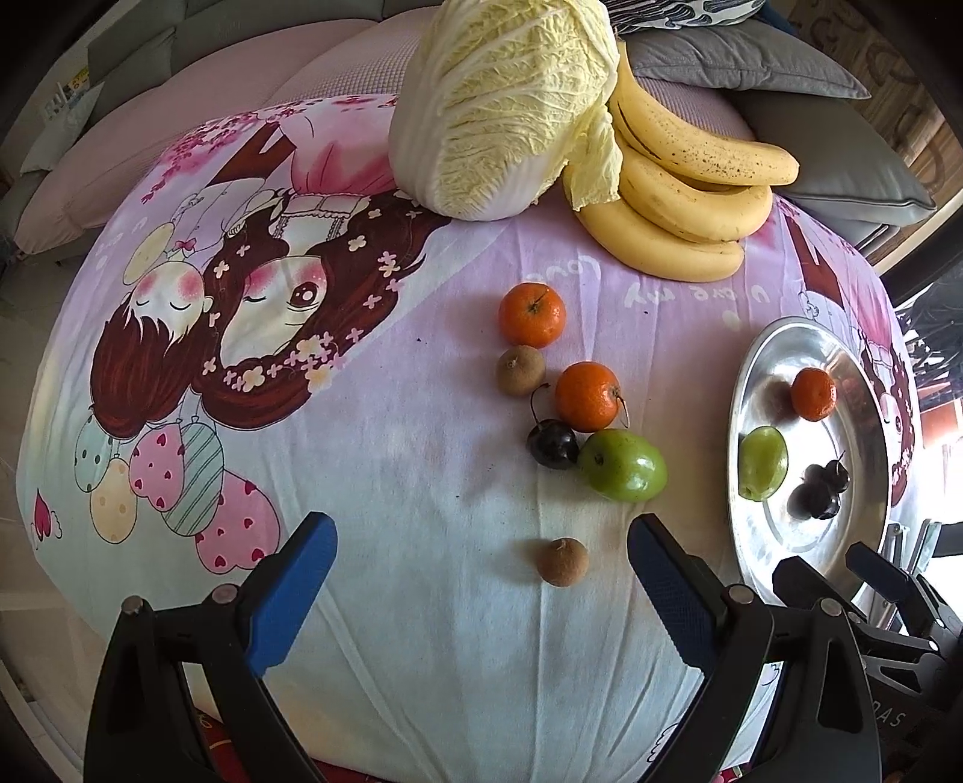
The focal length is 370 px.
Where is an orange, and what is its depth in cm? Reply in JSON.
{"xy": [529, 311], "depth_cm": 18.8}
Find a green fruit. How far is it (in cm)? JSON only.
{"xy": [620, 463], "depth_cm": 16.4}
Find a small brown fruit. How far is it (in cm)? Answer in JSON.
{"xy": [563, 561], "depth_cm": 16.5}
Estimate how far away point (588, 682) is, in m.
0.16
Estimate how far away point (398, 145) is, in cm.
16.8
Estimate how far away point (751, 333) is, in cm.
22.0
